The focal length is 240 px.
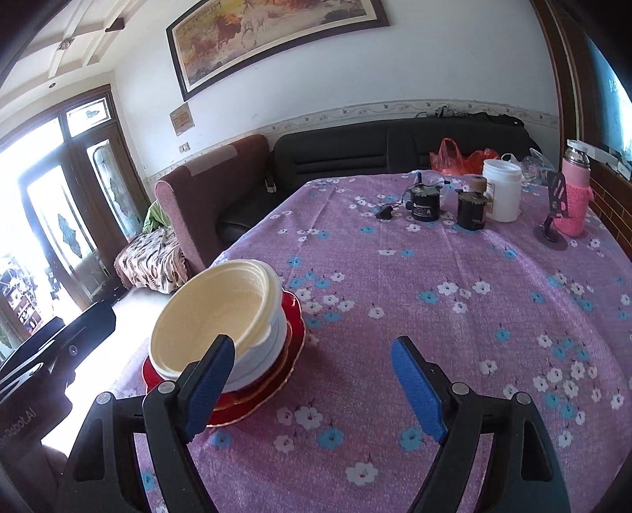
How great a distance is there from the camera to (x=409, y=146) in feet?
3.956

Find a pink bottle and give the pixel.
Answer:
(573, 197)

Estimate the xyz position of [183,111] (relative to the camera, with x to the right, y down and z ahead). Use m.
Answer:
(-1.295, -1.623, 1.783)

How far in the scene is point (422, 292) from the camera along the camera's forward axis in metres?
0.287

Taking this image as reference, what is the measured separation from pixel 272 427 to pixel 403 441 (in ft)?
0.396

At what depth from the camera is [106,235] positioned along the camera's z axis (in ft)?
6.966

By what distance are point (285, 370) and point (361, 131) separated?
153.2cm

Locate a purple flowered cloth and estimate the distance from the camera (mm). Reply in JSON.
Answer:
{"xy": [435, 296], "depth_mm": 275}

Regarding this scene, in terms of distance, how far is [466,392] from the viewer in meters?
0.065

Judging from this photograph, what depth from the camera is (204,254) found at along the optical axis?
1.386 metres

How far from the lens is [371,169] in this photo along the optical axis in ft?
4.458

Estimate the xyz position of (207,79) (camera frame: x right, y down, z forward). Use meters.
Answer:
(-0.923, -1.721, 1.490)

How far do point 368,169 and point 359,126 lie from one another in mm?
330

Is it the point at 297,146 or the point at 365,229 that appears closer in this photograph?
the point at 365,229

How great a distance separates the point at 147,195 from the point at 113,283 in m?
1.296

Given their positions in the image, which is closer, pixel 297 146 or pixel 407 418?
pixel 407 418

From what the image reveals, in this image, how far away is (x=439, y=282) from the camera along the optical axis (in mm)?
288

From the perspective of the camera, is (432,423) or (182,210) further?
(182,210)

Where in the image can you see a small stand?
(551, 233)

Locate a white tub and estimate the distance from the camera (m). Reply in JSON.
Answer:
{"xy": [502, 190], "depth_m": 0.319}

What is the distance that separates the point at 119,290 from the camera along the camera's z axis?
2149mm
